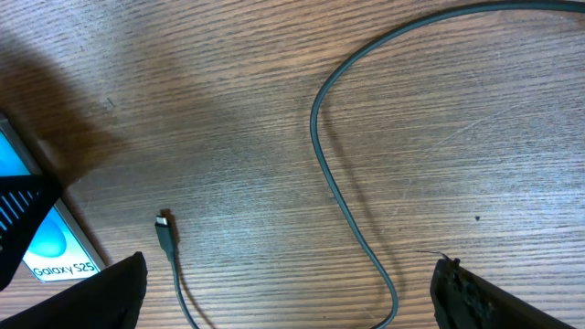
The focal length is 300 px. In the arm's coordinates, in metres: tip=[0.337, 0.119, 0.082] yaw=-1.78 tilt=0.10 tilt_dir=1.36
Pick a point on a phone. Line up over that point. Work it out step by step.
Phone: at (61, 257)
Spot straight below the gripper: (305, 157)
Error right in the image ≈ -0.194 m
Error up in the image ≈ -0.094 m
Image right, in the arm's axes = (cos(yaw), sin(yaw)) = (cos(-1.78), sin(-1.78)) = (-0.208, -0.978)
Image up, in the arm's axes = (-sin(yaw), cos(yaw)) = (0.978, -0.208)
Move = error right × image right + error up × image up = -0.194 × (-0.208, -0.978) + (-0.094) × (0.978, -0.208) = (-0.052, 0.209) m
Target = tip + move = (0.337, 0.119) + (-0.052, 0.209) = (0.285, 0.328) m
Distance to move = √((-0.052)² + 0.209²) = 0.215 m
Lined up before moving (within 0.02 m)? 0.215 ≥ 0.02, so no
